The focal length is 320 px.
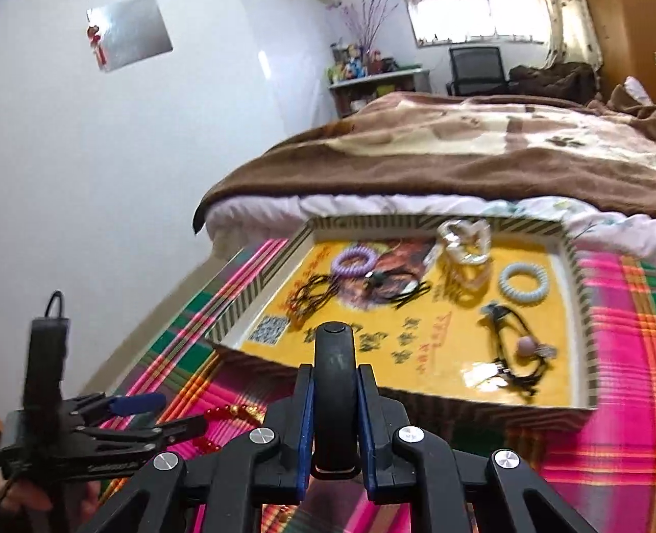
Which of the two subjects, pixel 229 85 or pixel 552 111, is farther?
pixel 229 85

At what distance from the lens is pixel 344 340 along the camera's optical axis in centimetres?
11.7

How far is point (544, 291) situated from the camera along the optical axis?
239mm

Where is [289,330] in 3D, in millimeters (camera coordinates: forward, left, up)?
(306, 39, -63)

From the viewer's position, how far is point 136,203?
1195mm

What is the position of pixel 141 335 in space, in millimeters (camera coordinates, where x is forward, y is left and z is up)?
(1244, 864, -301)

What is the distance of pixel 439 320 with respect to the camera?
0.26 meters

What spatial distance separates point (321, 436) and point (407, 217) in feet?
1.05

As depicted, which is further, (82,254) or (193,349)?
(82,254)

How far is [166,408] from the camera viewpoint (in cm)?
26.2

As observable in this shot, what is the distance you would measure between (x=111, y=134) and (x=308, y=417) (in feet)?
4.82

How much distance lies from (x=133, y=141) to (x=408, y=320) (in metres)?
1.42

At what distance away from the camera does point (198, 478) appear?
59mm

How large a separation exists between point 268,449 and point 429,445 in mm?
41

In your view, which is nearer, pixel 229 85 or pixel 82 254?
pixel 82 254

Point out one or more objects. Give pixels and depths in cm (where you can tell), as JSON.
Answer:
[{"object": "pale blue coil tie", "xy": [524, 283]}, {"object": "striped tray", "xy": [488, 410], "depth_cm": 15.9}, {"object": "brown blanket", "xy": [488, 158], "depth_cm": 66.4}]

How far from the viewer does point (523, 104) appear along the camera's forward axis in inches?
49.94

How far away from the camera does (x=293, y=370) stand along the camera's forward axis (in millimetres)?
228
